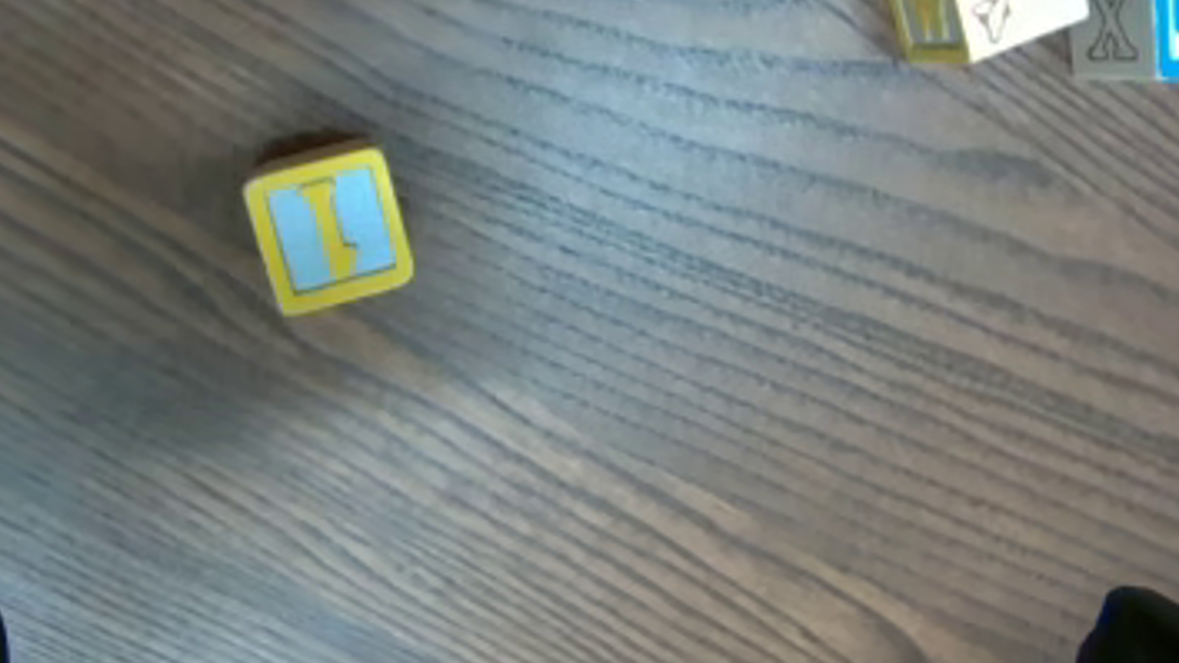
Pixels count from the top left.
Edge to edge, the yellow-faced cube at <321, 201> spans 0.029 meters.
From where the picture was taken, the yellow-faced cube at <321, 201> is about 0.224 meters away.
